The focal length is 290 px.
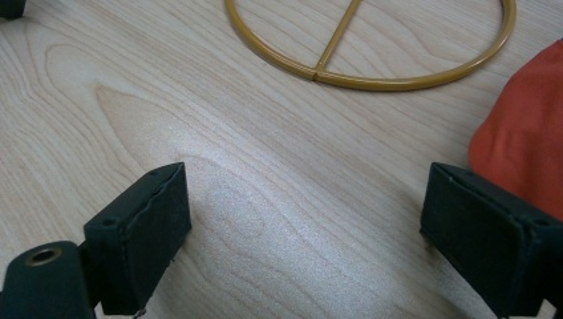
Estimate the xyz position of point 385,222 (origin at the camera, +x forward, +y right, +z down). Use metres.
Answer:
(0.099, 0.036, 0.022)

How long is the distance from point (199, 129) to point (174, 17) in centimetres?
7.6

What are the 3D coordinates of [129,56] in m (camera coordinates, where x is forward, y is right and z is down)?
(0.140, -0.074, -0.050)

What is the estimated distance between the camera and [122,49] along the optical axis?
0.142 metres

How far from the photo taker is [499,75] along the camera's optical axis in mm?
132

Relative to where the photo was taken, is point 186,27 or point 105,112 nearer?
point 105,112

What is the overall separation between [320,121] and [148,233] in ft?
0.260

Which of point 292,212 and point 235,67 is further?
point 235,67

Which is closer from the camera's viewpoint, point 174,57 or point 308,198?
point 308,198

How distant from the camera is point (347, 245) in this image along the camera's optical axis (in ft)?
0.314

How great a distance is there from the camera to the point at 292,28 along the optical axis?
0.488 ft

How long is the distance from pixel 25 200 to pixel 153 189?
0.232 feet

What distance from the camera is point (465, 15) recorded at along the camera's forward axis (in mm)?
153

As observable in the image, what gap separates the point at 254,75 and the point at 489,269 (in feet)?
0.363

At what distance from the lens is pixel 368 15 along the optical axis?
0.505 ft

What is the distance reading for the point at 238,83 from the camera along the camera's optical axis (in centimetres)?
13.1

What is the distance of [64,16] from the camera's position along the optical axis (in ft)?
0.508
